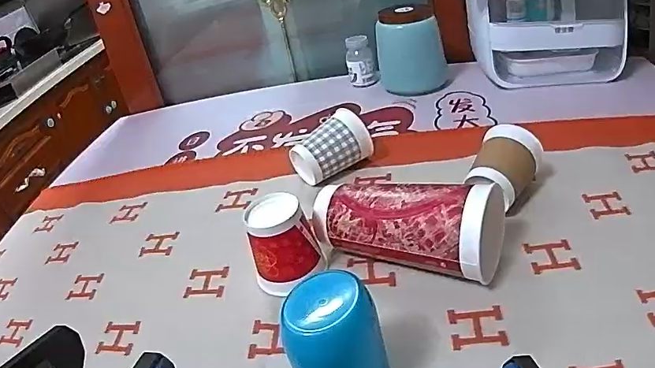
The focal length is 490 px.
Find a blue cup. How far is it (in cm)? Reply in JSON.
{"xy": [330, 328], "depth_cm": 28.9}
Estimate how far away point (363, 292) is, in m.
0.31
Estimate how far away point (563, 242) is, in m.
0.44
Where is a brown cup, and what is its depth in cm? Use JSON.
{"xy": [510, 157], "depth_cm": 47.0}
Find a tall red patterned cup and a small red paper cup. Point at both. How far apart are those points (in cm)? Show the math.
Tall red patterned cup: at (444, 228), depth ≈ 39.0 cm
Small red paper cup: at (286, 250), depth ≈ 43.4 cm
Gap in the image plane ≈ 13.4 cm
Depth gap = 43.4 − 39.0 = 4.4 cm
Straight-line distance = √(gap in the image plane² + depth gap²) = √(13.4² + 4.4²) = 14.1 cm
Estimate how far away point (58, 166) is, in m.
1.71
